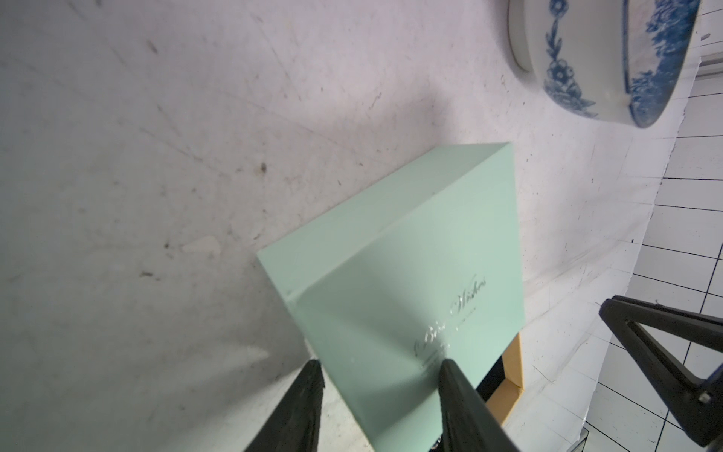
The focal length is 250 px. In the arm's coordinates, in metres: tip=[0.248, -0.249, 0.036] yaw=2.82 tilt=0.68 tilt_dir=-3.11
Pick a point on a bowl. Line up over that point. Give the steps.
Bowl: at (578, 59)
Spot straight below the gripper: (368, 368)
Offset right in the picture ≈ 0.084 m
Offset up in the picture ≈ 0.106 m
Picture right, in the arm's axes = (cos(yaw), sin(yaw)) = (cos(2.82), sin(2.82)) = (-0.949, 0.316)
Picture up, in the arm's axes = (-sin(yaw), cos(yaw)) = (-0.316, -0.949)
Move = offset right × picture right + offset up × picture up = 0.084 × (-0.949, 0.316) + 0.106 × (-0.316, -0.949) = (-0.113, -0.074) m
Target = tip + move = (0.248, -0.249) + (-0.113, -0.074) = (0.135, -0.323) m
Length of the move = √((-0.113)² + (-0.074)²) = 0.135 m
Lined up to begin with (within 0.02 m)? 0.135 ≥ 0.02, so no
